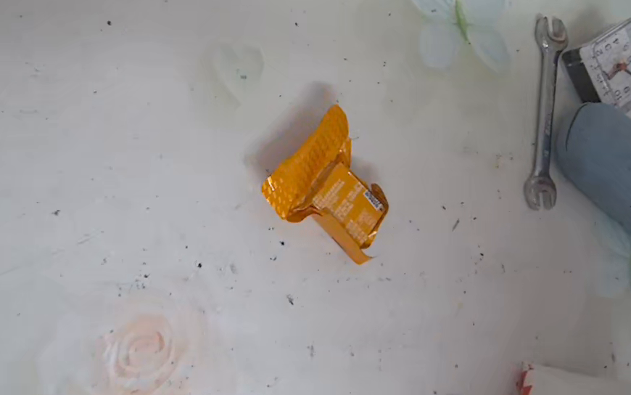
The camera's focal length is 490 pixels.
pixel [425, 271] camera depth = 34 cm
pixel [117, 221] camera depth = 25 cm
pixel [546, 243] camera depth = 40 cm
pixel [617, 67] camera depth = 42 cm
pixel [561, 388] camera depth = 34 cm
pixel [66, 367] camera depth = 23 cm
